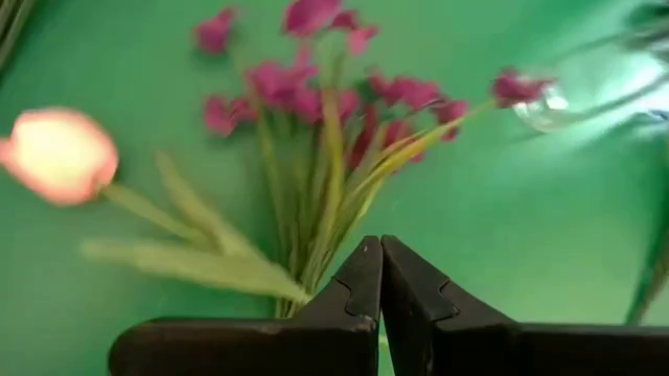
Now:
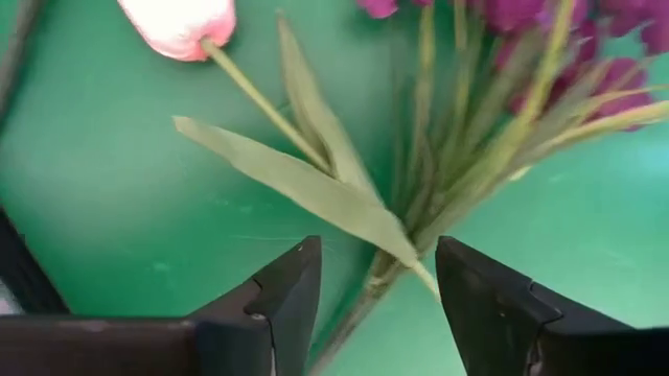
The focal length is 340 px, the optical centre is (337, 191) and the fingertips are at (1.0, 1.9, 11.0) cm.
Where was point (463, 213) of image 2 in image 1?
[332, 248]
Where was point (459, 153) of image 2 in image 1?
[310, 207]
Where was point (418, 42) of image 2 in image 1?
[260, 142]
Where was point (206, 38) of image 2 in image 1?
[95, 179]
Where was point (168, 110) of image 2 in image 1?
[74, 241]
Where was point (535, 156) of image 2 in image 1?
[360, 194]
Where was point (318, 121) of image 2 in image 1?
[201, 217]
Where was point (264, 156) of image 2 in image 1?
[163, 252]
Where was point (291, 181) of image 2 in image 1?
[190, 264]
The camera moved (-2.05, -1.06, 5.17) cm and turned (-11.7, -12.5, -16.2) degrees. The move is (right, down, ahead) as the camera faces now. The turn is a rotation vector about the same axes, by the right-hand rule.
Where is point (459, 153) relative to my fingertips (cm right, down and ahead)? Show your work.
In image 1: (310, 207)
Lens distortion: small
Corrected for the turn = (310, 207) rotated by (11.7, 12.5, 16.2) degrees = (390, 140)
Shift in x = 390 - 459 = -69 px
Pixels from centre = 390 - 337 = 53 px
Depth = (focal length · move right - pixels from centre · move ahead) / shift = (340 · (-2.05) - 53 · 5.17) / (-69) = (-697 - 274.01) / (-69) = -971.01 / (-69) = 14.1 cm
Right of the camera = (x - centre x) · depth / focal length = (459 - 337) · 14.1 / 340 = 5.1 cm
Down from the camera = (y - centre y) · depth / focal length = (153 - 191) · 14.1 / 340 = -1.6 cm
From the fingertips = (right, down, depth) - fingertips = (5.1, -1.6, 14.1) - (1.0, 1.9, 11.0) = (4.1, -3.5, 3.1) cm
Between the fingers? no
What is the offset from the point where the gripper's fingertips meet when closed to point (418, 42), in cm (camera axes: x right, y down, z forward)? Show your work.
In image 1: (260, 142)
Lens distortion: small
Corrected for the turn = (260, 142) rotated by (11.7, 12.5, 16.2) degrees = (360, 60)
Shift in x = 360 - 418 = -58 px
Pixels from centre = 360 - 337 = 23 px
Depth = (focal length · move right - pixels from centre · move ahead) / shift = (340 · (-2.05) - 23 · 5.17) / (-58) = (-697 - 118.91) / (-58) = -815.91 / (-58) = 14.1 cm
Right of the camera = (x - centre x) · depth / focal length = (418 - 337) · 14.1 / 340 = 3.4 cm
Down from the camera = (y - centre y) · depth / focal length = (42 - 191) · 14.1 / 340 = -6.2 cm
From the fingertips = (right, down, depth) - fingertips = (3.4, -6.2, 14.1) - (1.0, 1.9, 11.0) = (2.4, -8.1, 3.1) cm
Between the fingers? no
